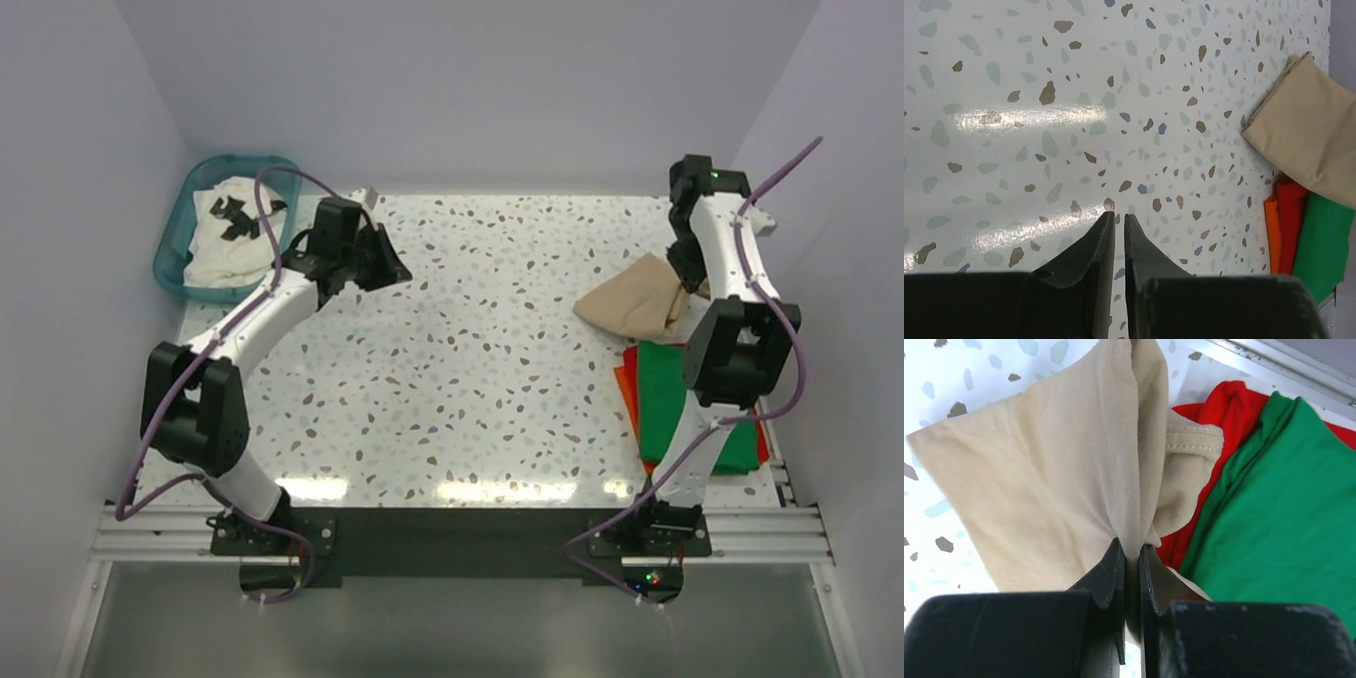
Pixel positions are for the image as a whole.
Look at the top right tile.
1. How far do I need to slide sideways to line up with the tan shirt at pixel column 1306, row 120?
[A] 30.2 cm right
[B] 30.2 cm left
[A] 30.2 cm right
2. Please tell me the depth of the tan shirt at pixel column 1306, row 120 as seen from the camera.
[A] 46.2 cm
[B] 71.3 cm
[A] 46.2 cm
